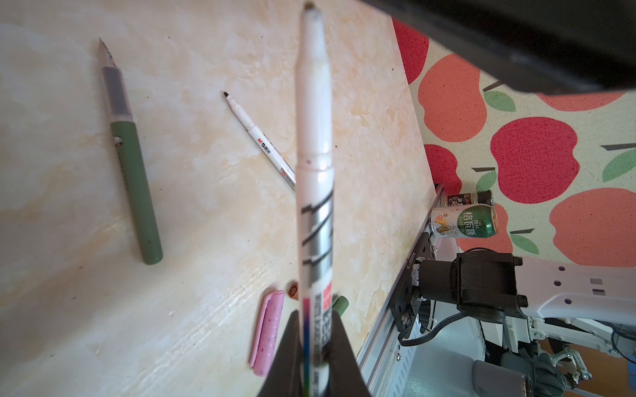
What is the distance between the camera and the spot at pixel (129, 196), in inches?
approx. 5.2in
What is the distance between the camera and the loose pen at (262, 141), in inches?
approx. 7.8in
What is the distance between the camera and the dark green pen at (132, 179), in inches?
approx. 5.1in
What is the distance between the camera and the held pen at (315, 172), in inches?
approx. 2.1in
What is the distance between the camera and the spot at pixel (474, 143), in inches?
approx. 21.0in
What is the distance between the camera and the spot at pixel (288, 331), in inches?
approx. 3.1in
